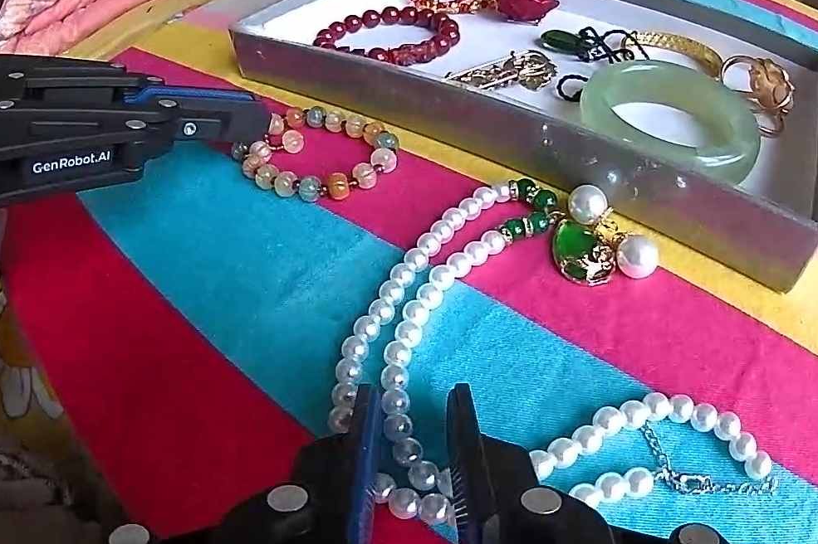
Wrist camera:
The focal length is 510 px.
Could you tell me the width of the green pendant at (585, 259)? 2.2 cm or so.
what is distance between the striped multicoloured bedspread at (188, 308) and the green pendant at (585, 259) About 13.2 cm.
